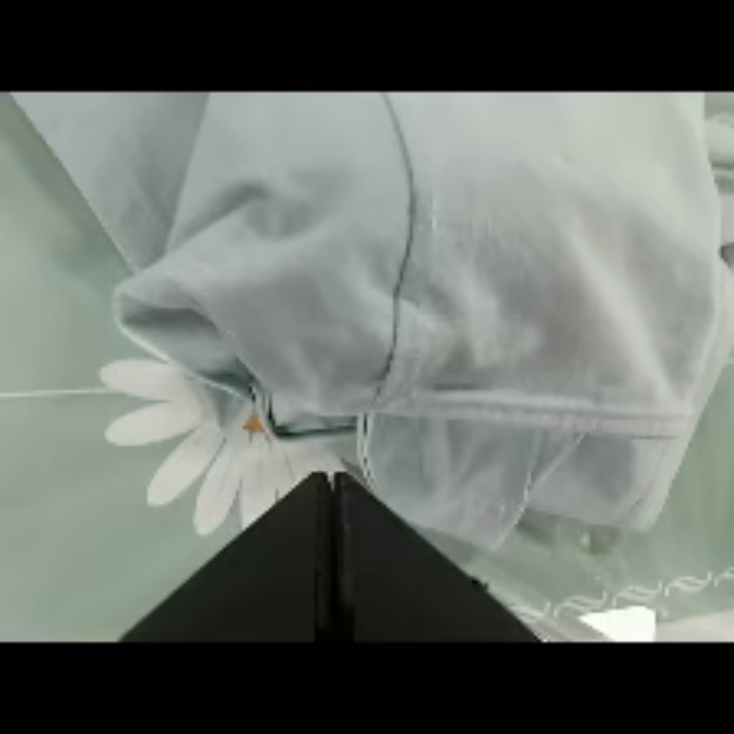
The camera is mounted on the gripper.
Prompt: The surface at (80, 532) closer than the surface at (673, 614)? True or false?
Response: True.

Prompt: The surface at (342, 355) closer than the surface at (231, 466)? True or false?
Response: True.

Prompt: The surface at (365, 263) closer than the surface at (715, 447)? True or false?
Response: True.

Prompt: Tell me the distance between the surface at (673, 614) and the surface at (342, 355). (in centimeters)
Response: 28.9 cm.

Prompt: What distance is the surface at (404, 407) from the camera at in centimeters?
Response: 23.4 cm.

